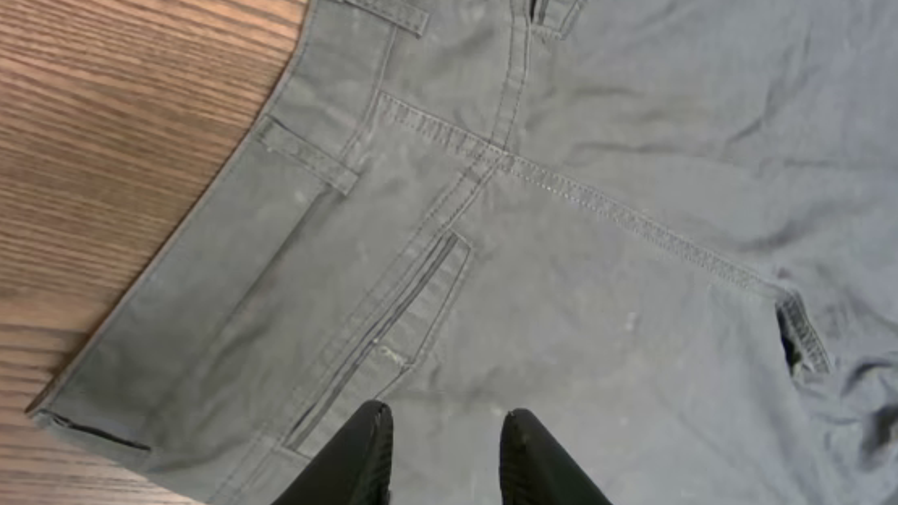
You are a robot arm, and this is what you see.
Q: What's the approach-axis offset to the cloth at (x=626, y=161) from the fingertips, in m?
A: Still 0.206m.
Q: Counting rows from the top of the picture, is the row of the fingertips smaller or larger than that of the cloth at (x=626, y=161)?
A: The row number is larger for the fingertips.
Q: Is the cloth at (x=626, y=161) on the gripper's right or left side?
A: Should be right.
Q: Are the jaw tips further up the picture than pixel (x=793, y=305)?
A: No.
